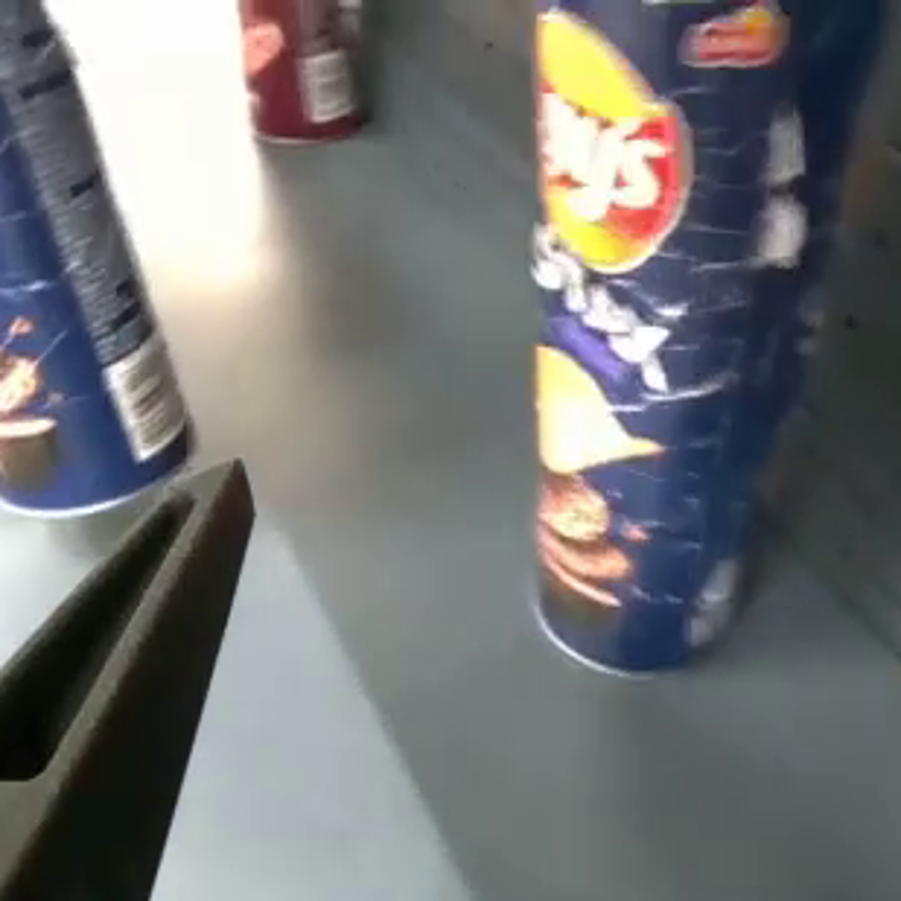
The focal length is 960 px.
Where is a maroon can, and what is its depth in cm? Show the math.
Location: (290, 91)
Edges: (249, 73), (354, 67)
Size in pixels = sqrt((354 - 249)^2 + (73 - 67)^2) = 105 px
True size: about 5.5 cm
Distance from the camera = focal length * true size / size in pixels = 960 * 5.5 / 105 = 50.3 cm
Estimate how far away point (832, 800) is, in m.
0.287
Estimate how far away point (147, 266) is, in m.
0.458
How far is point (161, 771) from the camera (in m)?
0.094
